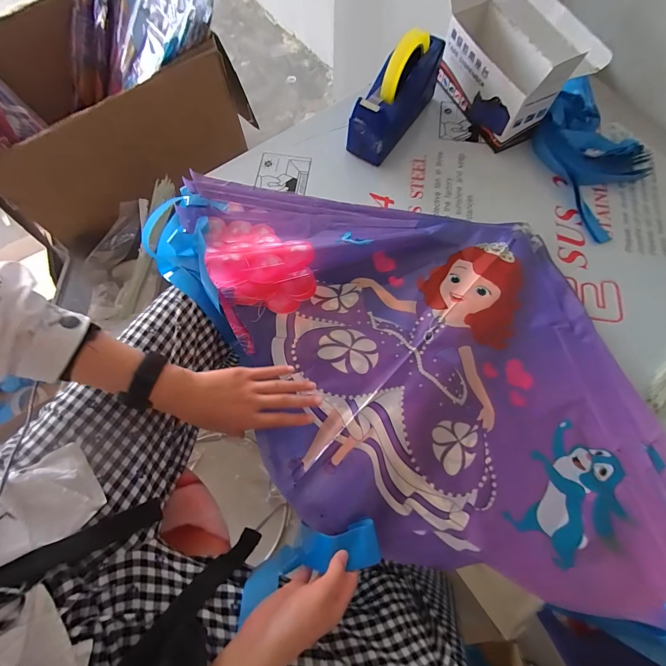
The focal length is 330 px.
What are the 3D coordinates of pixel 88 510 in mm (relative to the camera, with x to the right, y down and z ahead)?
(-258, 187, 344)

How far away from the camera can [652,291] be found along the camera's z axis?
505 millimetres

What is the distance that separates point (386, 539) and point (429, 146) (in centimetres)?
63.9

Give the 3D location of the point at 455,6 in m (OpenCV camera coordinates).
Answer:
(0.206, -0.550, 0.551)

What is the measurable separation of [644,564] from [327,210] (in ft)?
2.069

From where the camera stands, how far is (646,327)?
0.489m

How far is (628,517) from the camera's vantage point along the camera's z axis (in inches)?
16.01

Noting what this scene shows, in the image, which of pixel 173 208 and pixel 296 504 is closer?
pixel 296 504

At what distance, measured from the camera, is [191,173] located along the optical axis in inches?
22.85

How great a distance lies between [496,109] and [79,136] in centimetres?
83.5

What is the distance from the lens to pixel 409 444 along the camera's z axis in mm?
429

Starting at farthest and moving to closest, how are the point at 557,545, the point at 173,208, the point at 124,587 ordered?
1. the point at 173,208
2. the point at 557,545
3. the point at 124,587

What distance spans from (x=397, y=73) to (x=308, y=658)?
2.533 ft

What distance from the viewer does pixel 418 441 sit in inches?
17.04

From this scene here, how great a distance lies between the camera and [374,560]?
36.9 centimetres

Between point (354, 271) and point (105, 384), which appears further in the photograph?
point (354, 271)

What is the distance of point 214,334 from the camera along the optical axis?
501 mm

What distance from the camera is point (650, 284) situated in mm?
509

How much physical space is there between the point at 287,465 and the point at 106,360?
247 mm

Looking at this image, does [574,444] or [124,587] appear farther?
[574,444]

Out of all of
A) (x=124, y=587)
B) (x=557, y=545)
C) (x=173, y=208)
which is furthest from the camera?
(x=173, y=208)

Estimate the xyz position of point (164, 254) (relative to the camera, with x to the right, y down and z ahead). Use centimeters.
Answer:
(-27.7, -12.8, 53.5)

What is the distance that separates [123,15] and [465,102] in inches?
34.73
